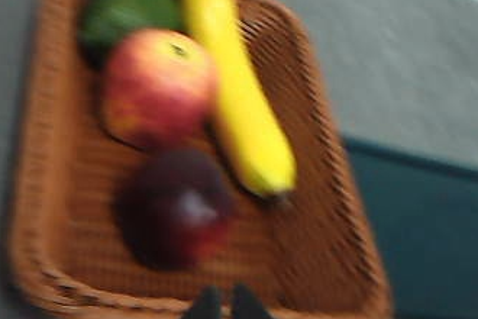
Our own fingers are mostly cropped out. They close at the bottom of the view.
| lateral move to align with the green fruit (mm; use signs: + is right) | -70 |
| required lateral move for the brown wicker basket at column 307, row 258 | right |
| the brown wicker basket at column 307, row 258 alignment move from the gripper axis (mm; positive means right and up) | [47, -126] |
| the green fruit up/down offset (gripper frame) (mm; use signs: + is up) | 5 |
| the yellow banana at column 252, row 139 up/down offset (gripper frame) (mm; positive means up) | -68 |
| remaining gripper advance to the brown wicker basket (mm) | 234 |
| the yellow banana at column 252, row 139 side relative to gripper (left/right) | right |
